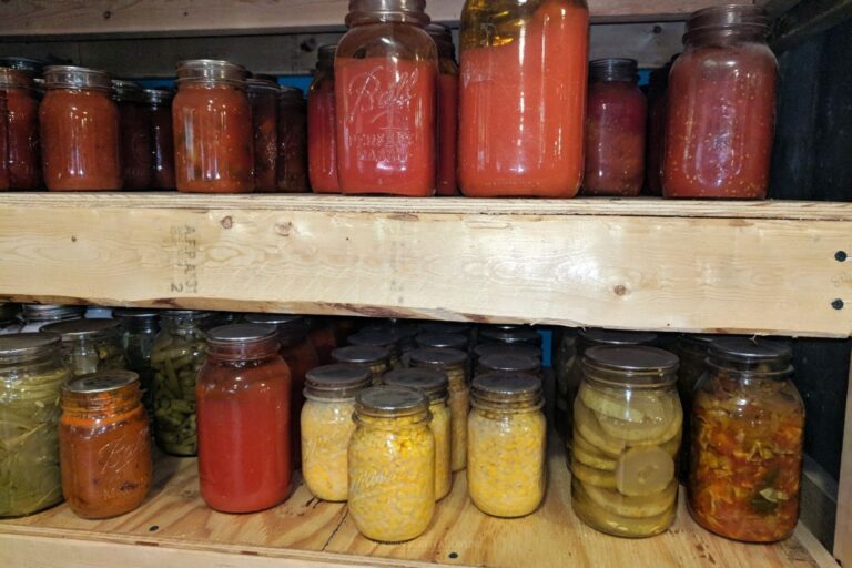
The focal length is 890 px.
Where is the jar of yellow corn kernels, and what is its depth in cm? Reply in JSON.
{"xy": [392, 464], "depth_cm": 78.1}
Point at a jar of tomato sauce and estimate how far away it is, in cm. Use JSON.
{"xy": [722, 107], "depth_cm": 74.6}
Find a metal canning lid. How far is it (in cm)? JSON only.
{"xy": [101, 382], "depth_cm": 82.8}
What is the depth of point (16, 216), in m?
0.81
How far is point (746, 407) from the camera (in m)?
0.78
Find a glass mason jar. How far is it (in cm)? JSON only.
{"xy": [747, 442], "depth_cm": 78.0}
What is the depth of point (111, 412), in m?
0.82
